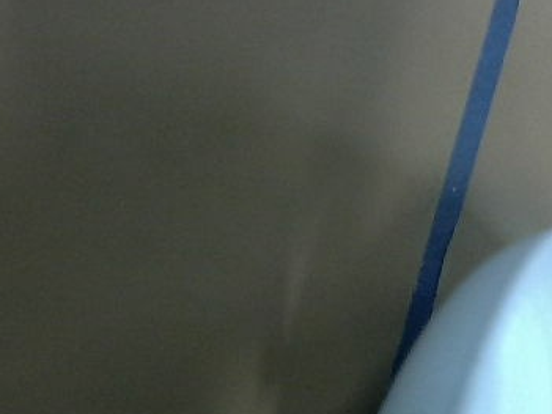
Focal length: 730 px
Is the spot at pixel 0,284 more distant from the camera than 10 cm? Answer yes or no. yes
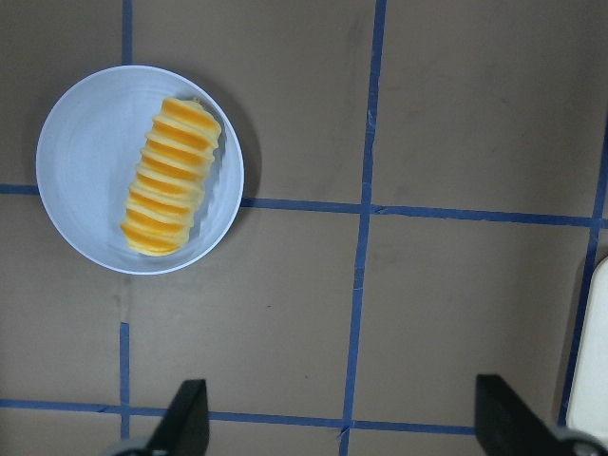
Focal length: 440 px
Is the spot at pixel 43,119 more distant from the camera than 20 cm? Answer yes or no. yes
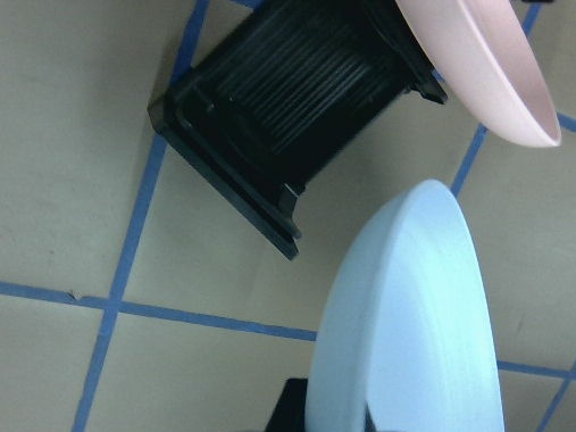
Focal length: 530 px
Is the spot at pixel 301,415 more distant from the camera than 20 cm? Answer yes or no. no
